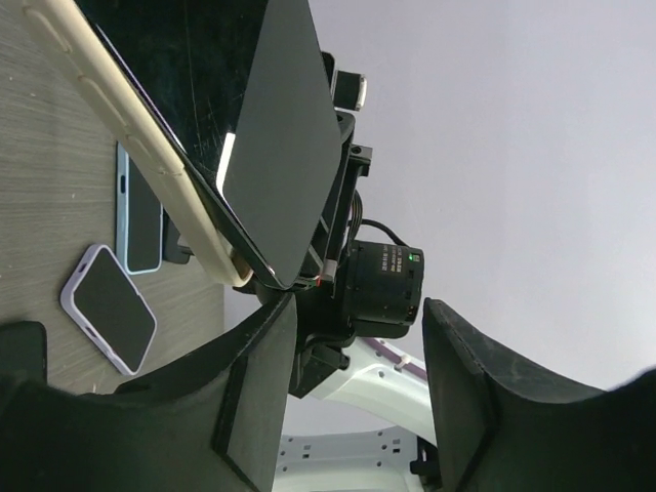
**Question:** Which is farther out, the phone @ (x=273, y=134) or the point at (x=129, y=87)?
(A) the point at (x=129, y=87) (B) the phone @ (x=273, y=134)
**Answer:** (B) the phone @ (x=273, y=134)

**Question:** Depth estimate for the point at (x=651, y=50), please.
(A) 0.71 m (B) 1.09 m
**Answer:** (A) 0.71 m

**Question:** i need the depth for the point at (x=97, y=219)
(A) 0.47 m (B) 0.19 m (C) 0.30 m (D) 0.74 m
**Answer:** (A) 0.47 m

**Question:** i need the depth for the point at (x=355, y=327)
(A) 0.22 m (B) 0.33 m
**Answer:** (B) 0.33 m

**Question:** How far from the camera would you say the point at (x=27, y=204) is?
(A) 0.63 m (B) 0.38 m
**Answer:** (B) 0.38 m

